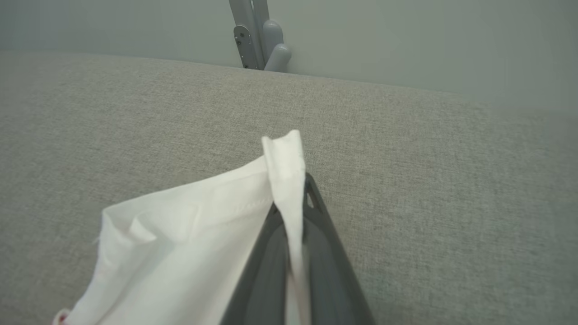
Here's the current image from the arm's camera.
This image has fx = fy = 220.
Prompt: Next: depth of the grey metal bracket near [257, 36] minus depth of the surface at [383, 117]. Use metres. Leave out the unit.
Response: 0.288

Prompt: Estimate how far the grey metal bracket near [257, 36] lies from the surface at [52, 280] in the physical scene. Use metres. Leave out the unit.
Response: 0.465

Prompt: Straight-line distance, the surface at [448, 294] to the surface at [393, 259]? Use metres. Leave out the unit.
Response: 0.028

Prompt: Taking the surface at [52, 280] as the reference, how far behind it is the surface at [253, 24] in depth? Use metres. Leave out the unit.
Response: 0.316

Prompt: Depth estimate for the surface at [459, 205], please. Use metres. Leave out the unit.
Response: 0.121

